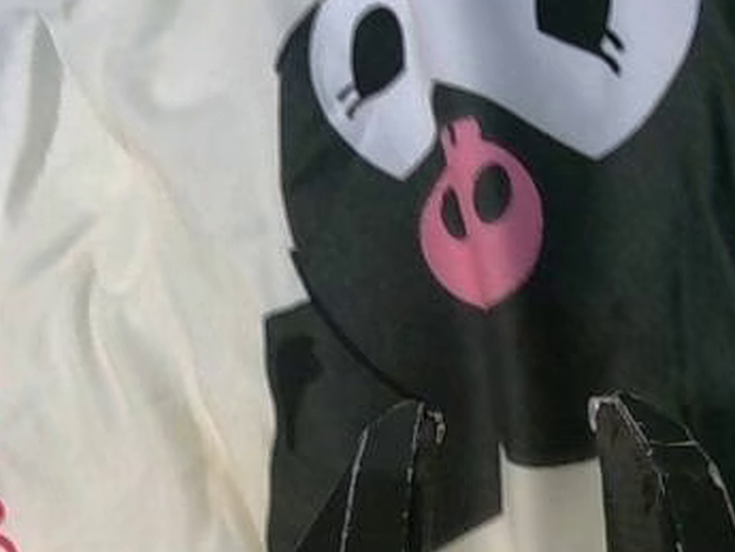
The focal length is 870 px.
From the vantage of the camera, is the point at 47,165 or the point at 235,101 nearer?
the point at 235,101

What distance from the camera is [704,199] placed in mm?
157

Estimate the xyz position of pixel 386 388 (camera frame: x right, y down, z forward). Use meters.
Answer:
(0.004, 0.024, 0.181)

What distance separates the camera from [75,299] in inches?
11.18

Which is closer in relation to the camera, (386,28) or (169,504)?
(386,28)

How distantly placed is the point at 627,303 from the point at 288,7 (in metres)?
0.12

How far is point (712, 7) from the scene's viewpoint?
16.5 centimetres

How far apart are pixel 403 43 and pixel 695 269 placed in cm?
7.9

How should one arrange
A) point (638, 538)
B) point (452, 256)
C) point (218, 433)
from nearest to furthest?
point (638, 538), point (452, 256), point (218, 433)

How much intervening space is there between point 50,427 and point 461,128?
17.9 centimetres

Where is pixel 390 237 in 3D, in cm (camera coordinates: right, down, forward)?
(0.5, -0.8, 18.8)

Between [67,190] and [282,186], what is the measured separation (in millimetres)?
107

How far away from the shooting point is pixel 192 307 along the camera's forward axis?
0.25 metres

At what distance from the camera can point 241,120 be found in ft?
0.79

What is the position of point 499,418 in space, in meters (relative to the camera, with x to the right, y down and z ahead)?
(0.023, 0.025, 0.151)

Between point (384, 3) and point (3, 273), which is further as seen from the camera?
point (3, 273)

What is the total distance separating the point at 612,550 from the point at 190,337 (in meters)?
0.17

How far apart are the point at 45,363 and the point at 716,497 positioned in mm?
250

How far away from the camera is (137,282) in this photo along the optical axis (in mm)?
265

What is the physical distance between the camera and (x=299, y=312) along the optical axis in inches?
8.39

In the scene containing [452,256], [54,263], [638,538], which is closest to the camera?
[638,538]

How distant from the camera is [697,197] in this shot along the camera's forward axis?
0.518ft

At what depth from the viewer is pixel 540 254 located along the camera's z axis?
16.1 cm
